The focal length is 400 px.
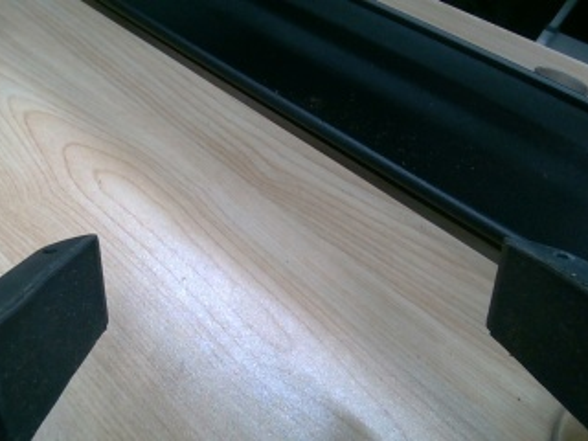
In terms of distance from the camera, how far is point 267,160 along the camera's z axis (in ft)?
0.935

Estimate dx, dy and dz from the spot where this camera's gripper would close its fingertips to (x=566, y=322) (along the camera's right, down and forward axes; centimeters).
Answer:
(5.2, 1.1, -3.3)

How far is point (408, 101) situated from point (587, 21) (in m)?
1.591

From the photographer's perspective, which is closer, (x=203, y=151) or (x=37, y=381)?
(x=37, y=381)

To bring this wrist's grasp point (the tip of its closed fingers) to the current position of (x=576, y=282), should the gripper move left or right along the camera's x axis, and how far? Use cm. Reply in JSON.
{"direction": "right", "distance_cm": 5.2}

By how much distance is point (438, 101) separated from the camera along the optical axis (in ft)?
1.225

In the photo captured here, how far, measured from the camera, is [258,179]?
0.270 meters

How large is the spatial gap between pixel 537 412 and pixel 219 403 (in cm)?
16.0

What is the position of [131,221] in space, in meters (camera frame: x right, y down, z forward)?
(-0.093, 0.001, 0.221)

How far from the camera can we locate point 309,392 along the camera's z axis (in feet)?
0.607

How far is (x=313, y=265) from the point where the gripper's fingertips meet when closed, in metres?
0.124

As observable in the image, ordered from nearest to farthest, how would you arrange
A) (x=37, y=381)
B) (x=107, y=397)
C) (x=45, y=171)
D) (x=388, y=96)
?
(x=37, y=381), (x=107, y=397), (x=45, y=171), (x=388, y=96)

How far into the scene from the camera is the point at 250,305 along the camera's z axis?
20.6cm

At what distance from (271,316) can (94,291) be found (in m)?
0.128

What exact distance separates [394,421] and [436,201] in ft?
0.509

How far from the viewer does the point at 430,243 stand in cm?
27.1

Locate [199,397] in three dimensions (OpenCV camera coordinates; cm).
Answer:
(-4.1, 7.7, 17.0)

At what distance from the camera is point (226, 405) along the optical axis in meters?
0.171

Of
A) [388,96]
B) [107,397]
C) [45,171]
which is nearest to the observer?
[107,397]

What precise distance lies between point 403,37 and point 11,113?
397 millimetres

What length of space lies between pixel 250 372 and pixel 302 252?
79 millimetres

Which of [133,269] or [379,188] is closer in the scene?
[133,269]

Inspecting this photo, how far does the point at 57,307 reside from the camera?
0.238ft

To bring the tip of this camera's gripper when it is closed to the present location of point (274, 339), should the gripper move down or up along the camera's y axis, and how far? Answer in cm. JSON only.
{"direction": "down", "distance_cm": 5.0}

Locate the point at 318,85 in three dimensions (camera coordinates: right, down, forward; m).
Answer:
(0.020, -0.115, 0.343)

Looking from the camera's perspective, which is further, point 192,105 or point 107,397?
point 192,105

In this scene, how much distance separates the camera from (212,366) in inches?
7.11
